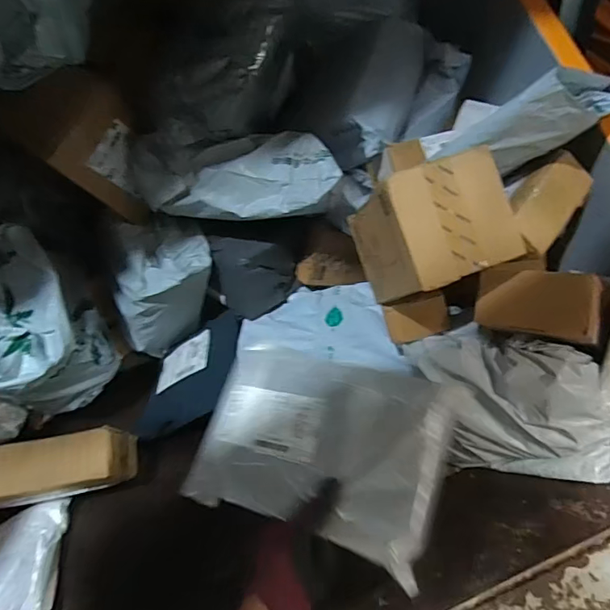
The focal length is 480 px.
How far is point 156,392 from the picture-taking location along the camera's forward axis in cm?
81.8

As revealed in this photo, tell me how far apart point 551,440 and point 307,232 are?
450mm

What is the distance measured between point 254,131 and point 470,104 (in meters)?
0.300

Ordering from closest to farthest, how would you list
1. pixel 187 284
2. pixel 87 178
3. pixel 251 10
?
1. pixel 251 10
2. pixel 87 178
3. pixel 187 284

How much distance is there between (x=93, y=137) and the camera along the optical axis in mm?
626

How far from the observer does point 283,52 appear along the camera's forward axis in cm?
62.7

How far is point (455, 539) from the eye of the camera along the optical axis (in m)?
0.554

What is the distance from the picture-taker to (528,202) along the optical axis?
56.3 centimetres

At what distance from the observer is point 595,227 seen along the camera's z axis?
0.621 meters

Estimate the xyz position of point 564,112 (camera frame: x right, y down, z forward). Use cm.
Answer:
(26.7, -19.8, 49.4)

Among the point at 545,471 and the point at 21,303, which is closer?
the point at 545,471

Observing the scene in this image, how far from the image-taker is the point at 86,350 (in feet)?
2.328

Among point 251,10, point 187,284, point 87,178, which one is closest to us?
point 251,10

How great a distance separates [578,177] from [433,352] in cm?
27.0

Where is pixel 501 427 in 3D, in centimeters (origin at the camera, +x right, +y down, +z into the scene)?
(23.5, 14.6, 57.3)

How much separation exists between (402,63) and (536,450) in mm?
560

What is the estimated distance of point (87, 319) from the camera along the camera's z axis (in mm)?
750

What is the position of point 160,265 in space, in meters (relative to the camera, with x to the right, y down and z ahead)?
(-0.226, -0.063, 0.752)

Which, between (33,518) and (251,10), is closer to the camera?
(251,10)

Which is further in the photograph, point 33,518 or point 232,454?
point 33,518

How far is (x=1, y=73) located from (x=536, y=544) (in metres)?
0.816

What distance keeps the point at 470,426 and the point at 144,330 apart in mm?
537

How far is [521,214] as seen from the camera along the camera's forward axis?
0.563 metres
